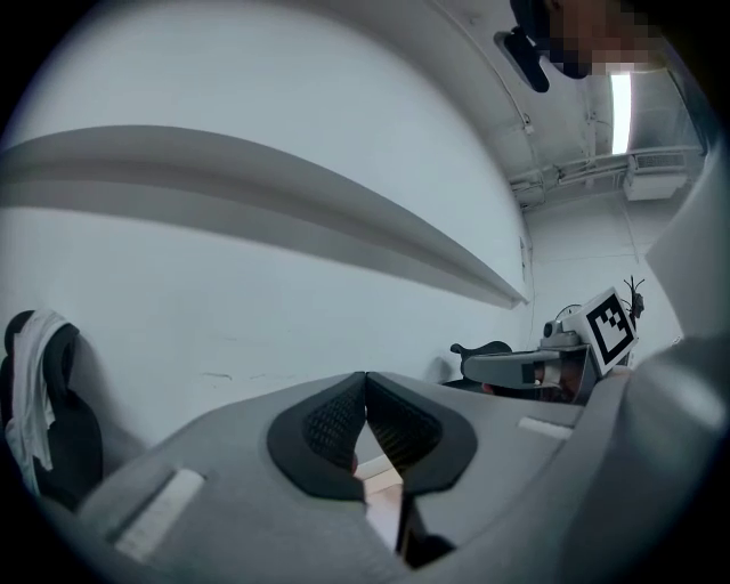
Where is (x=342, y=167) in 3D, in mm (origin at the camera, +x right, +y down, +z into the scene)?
(-57, -304, 369)

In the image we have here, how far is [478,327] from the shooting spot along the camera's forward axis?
1.159 meters

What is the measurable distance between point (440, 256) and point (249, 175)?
86.8 cm

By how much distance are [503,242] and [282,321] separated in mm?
1648

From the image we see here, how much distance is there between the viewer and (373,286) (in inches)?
24.17

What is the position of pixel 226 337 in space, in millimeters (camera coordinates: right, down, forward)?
(-351, 118, 357)

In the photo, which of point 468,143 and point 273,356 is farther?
point 468,143

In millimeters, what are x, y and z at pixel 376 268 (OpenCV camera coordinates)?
(40, -80, 627)

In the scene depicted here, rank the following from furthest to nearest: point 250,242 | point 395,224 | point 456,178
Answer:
point 456,178, point 395,224, point 250,242

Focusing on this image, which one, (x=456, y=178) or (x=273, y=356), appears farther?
(x=456, y=178)

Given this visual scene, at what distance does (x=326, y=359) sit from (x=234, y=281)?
344 millimetres

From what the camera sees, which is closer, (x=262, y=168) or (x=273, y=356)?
(x=262, y=168)

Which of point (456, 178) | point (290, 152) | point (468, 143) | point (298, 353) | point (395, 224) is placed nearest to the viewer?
point (290, 152)

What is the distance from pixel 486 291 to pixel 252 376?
1.617 meters

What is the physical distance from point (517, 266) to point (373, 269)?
1.875m

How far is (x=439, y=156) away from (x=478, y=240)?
47.6cm

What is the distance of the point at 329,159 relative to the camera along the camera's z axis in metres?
0.349

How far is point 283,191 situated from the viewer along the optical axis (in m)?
0.433

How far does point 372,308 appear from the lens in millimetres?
606

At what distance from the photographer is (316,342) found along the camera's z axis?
489 mm

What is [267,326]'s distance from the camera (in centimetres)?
41.6

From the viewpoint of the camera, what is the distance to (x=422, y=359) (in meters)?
0.758

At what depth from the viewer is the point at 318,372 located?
19.08 inches
